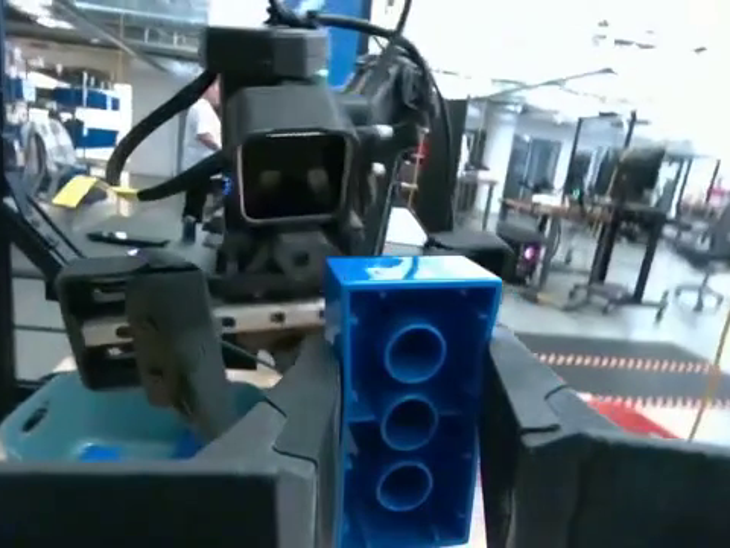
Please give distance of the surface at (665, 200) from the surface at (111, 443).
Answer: 194.8 inches.
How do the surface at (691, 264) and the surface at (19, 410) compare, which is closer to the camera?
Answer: The surface at (19, 410).
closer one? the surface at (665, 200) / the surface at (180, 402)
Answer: The surface at (180, 402).
